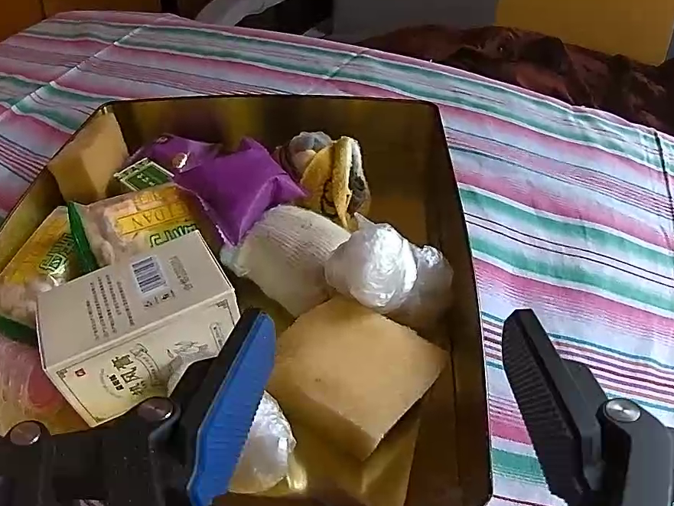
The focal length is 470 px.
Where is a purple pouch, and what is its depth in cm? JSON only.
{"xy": [238, 186], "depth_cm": 25.2}
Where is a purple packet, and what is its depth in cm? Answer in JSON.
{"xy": [170, 151], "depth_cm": 31.9}
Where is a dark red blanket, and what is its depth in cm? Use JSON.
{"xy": [672, 96], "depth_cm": 67.8}
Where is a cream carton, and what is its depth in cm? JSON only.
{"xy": [115, 328], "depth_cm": 17.3}
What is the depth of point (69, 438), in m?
0.06
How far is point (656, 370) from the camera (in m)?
0.23
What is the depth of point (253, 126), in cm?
35.5
